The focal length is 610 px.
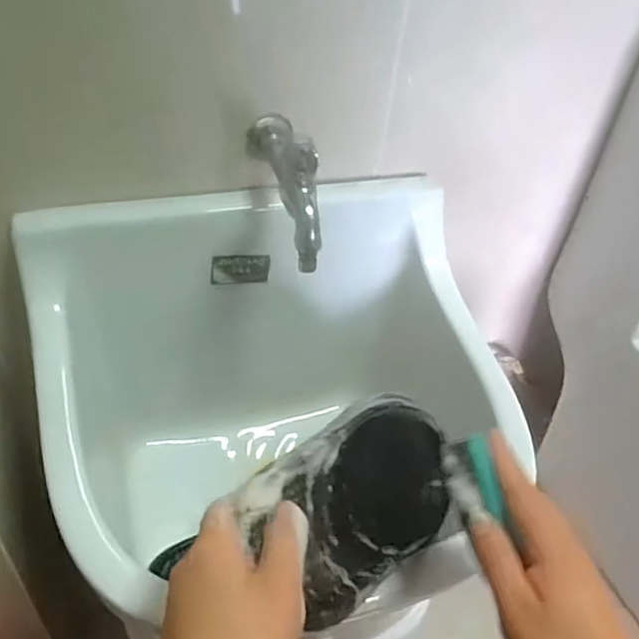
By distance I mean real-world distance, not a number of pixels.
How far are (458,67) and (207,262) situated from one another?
1.503ft

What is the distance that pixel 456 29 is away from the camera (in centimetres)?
79.8

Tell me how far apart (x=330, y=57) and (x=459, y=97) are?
0.190 metres

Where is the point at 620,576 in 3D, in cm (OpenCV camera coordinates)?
(45.1, 38.5, 94.2)

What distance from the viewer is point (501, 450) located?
1.254 feet

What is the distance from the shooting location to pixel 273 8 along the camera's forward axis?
82.1 cm

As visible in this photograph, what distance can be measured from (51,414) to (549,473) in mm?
783

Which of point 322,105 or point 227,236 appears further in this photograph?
point 322,105

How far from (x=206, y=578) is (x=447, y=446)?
16.9cm

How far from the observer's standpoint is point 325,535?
38.5cm

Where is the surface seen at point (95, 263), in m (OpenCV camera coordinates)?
(-0.212, -0.053, 0.568)

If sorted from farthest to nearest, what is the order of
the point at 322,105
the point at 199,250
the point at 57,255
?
1. the point at 322,105
2. the point at 199,250
3. the point at 57,255

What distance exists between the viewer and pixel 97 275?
0.573 metres

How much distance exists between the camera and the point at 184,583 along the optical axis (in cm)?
30.6

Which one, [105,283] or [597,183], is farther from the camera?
[597,183]

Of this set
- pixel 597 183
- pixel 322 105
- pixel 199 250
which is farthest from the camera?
pixel 322 105

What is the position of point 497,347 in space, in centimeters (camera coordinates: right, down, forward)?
(28.3, 4.5, 98.4)

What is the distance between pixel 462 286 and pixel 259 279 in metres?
0.417

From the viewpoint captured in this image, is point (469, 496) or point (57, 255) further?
point (57, 255)

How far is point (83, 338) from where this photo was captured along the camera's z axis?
586 millimetres

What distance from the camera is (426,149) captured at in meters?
0.881

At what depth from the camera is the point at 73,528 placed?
44.7cm

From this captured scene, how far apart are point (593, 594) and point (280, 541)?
16.9 centimetres
